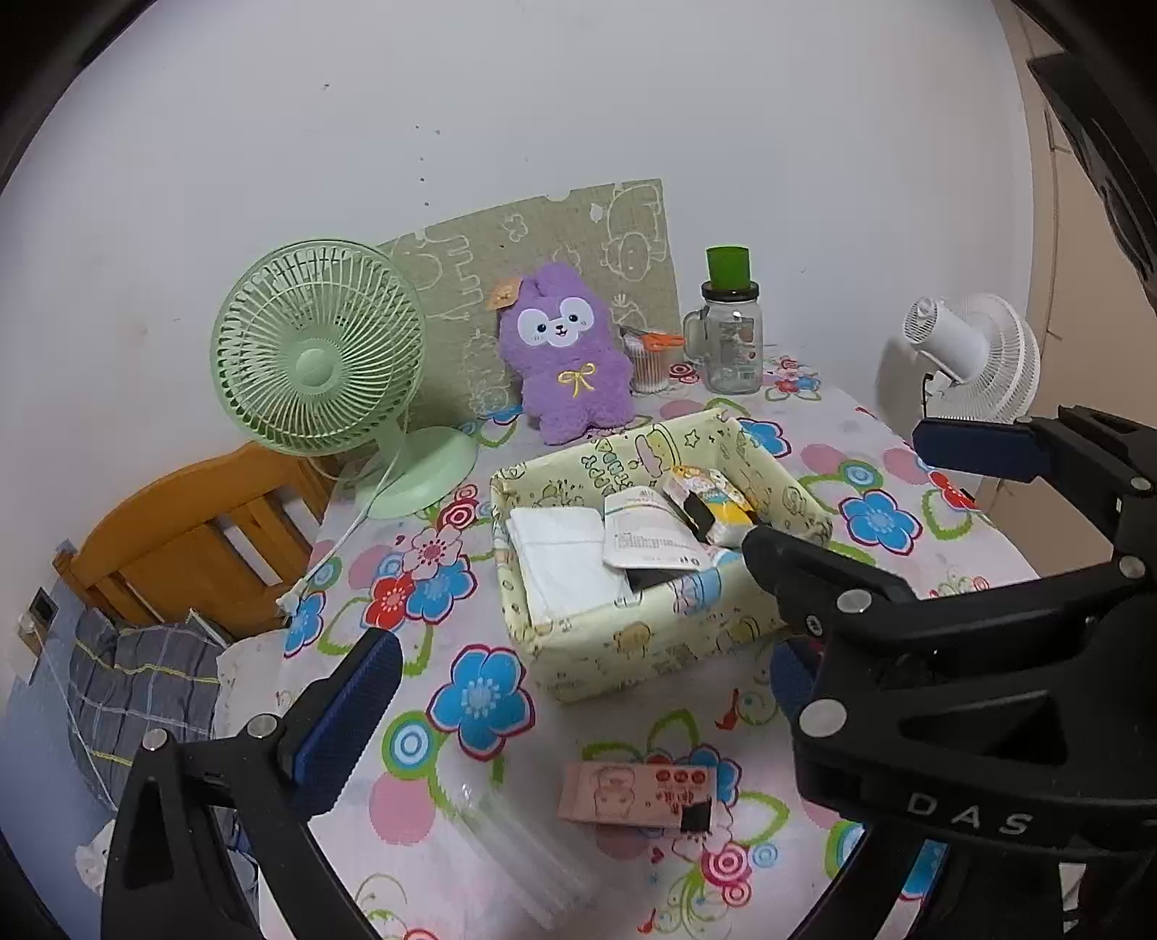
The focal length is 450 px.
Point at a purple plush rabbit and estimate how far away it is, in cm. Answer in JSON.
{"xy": [568, 355], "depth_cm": 49.3}
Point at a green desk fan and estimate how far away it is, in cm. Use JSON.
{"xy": [326, 362], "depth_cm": 32.5}
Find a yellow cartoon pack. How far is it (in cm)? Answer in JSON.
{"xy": [711, 503], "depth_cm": 29.9}
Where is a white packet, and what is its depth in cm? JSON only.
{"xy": [646, 536], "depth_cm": 28.3}
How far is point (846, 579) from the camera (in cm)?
8.2
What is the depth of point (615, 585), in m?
0.265
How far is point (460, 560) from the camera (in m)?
0.418
